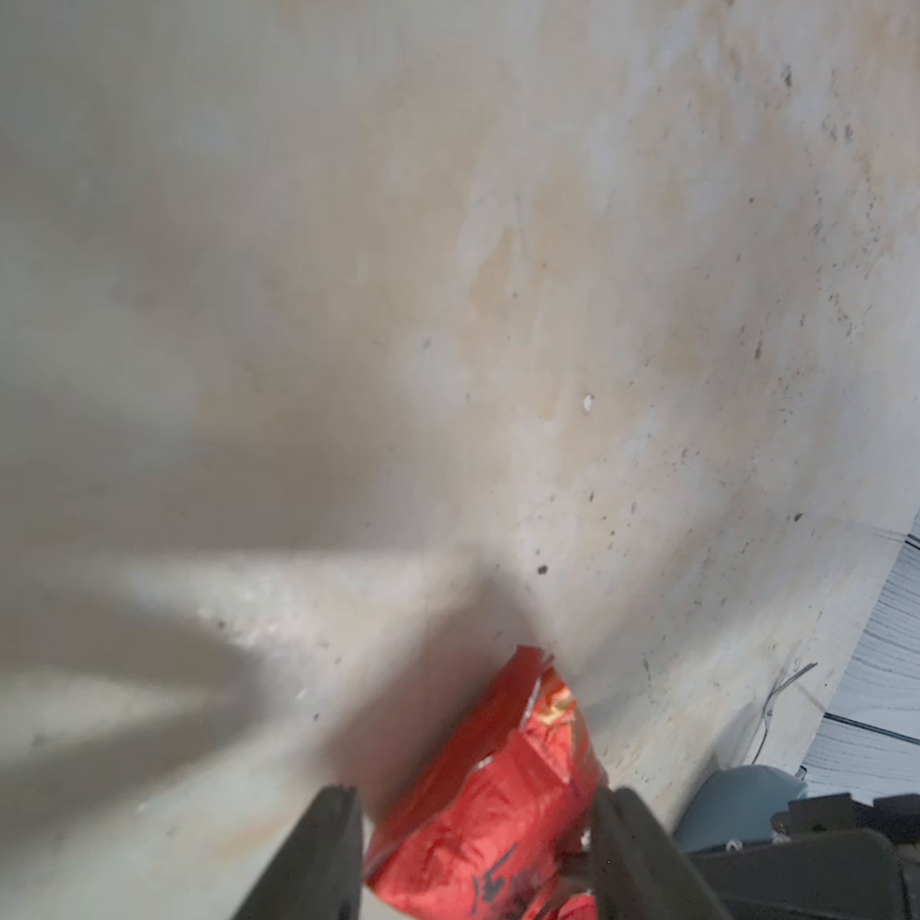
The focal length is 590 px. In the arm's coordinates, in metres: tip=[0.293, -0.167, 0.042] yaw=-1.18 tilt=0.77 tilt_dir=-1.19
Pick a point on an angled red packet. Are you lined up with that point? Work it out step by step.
Angled red packet: pixel (472, 842)
Spot straight below the gripper: (357, 698)
Error right in the image ≈ 0.008 m
Error up in the image ≈ -0.027 m
Image right, in the arm's axes = (cos(yaw), sin(yaw)) = (cos(-1.18), sin(-1.18)) = (0.381, -0.925)
Image up, in the arm's axes = (-sin(yaw), cos(yaw)) = (0.925, 0.381)
Move = error right × image right + error up × image up = 0.008 × (0.381, -0.925) + (-0.027) × (0.925, 0.381) = (-0.022, -0.018) m
Goal = tip + move = (0.293, -0.167) + (-0.022, -0.018) = (0.271, -0.185) m
Length of the move = √((-0.022)² + (-0.018)²) = 0.028 m
Lined up (within 0.02 m)? 0.028 ≥ 0.02, so no
